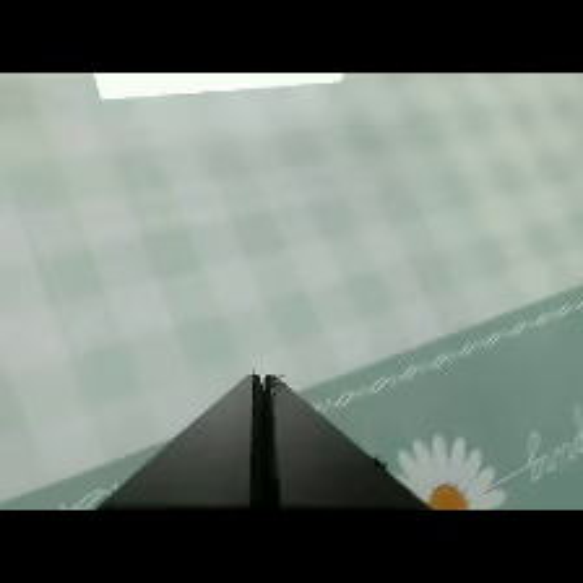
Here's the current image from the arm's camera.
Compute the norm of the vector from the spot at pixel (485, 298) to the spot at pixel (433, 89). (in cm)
23.1 centimeters

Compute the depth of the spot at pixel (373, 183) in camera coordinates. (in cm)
60.3 centimeters

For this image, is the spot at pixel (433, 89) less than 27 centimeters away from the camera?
No

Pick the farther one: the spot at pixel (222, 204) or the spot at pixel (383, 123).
The spot at pixel (383, 123)

